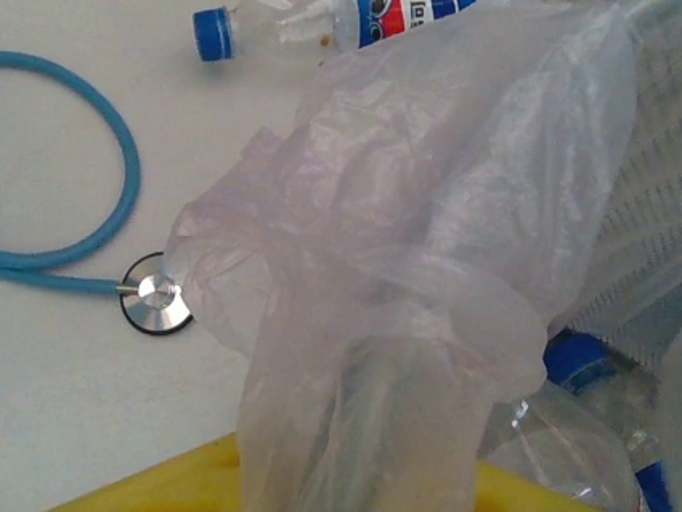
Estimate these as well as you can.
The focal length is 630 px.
[request] So how much further back is pixel (90, 280) than pixel (530, 113), then? Give it in metres. A rough figure will do.
[reply] 0.25
[request] Estimate how far from the lens pixel (239, 26) is. Give it in metres. A rough figure will do.
[reply] 0.36
[request] Compute the norm of the vector from the Pepsi bottle at pixel (350, 0) to pixel (138, 379). Give it in metres. A rough figure will do.
[reply] 0.25
[request] the depth at the Pepsi bottle at pixel (350, 0)? Give it in metres. A rough figure will do.
[reply] 0.36
[request] Find the distance between pixel (138, 379) and the camera. Give it in metres. A rough figure will do.
[reply] 0.33
[request] More than 0.7 meters between the camera and pixel (77, 97)? Write 1 for yes and 0 for no.
[reply] 0
[request] If I'm looking through this camera, how far away is pixel (427, 0)? Give it in metres. A rough figure will do.
[reply] 0.37
